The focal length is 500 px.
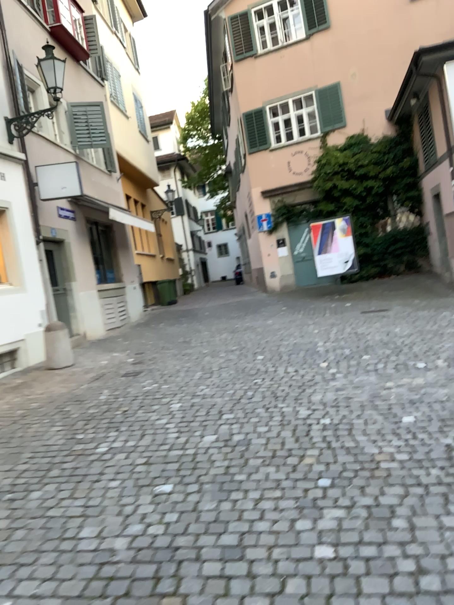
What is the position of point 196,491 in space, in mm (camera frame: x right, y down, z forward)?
(-170, 1122, 2891)

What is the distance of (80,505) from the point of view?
113 inches

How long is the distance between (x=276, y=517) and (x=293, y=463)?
0.63 meters

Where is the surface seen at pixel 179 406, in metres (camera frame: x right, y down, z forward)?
(-0.41, 0.99, 4.51)

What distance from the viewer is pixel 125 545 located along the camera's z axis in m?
2.42

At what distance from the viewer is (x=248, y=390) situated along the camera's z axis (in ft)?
15.7

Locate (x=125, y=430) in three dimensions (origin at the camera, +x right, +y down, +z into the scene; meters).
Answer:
(-0.81, 1.08, 4.04)

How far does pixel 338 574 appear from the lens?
2.06 meters

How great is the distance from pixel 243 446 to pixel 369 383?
174 centimetres

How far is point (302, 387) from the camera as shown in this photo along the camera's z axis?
4707 millimetres

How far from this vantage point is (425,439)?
331 centimetres

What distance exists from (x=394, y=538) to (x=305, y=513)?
0.46 meters

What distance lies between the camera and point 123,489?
3.02m

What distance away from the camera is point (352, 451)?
10.6 ft

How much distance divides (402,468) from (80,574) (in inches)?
71.6

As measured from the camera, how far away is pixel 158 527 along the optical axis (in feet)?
8.38
